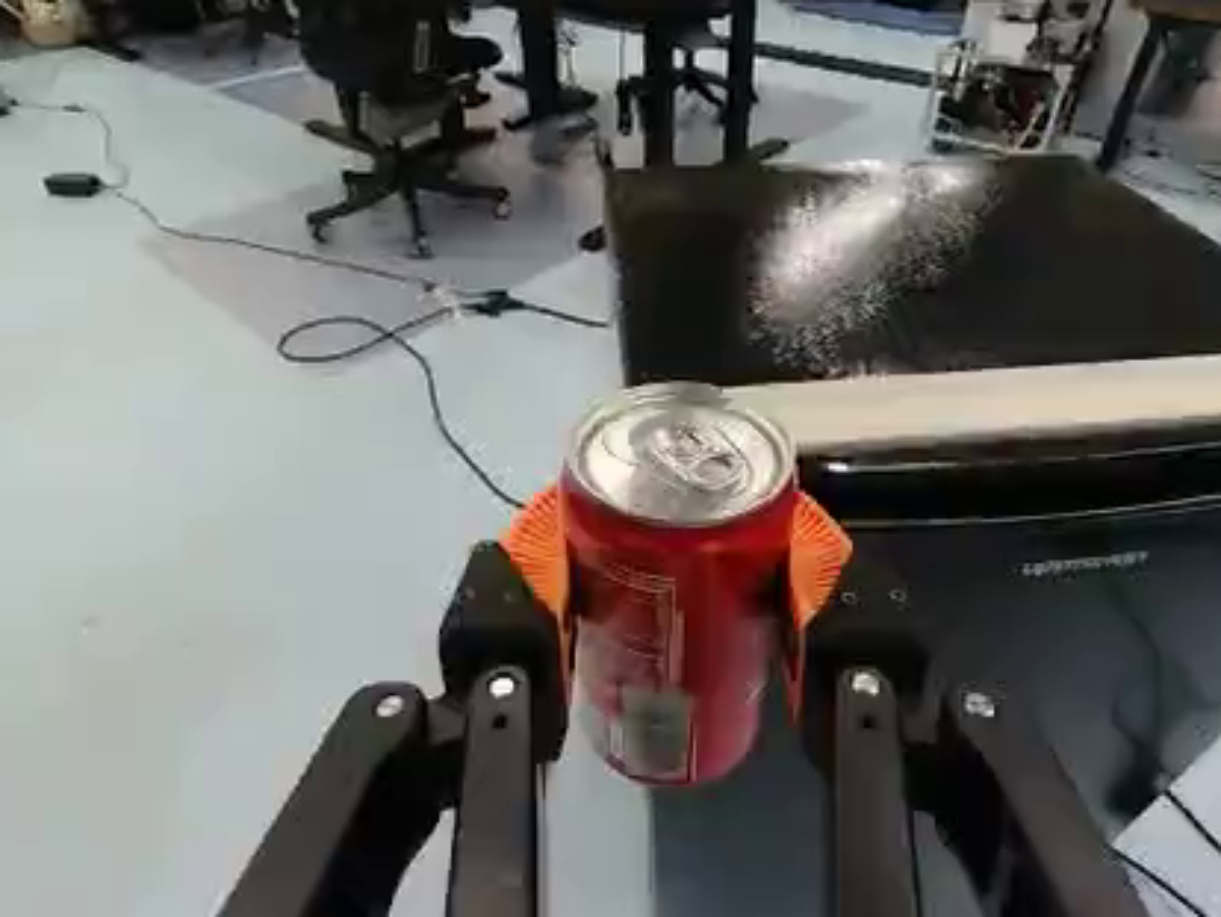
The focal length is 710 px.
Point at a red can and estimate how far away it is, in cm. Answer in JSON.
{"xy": [665, 623], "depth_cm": 16.8}
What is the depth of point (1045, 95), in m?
2.631
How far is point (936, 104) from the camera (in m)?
2.858
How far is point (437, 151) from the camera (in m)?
2.738
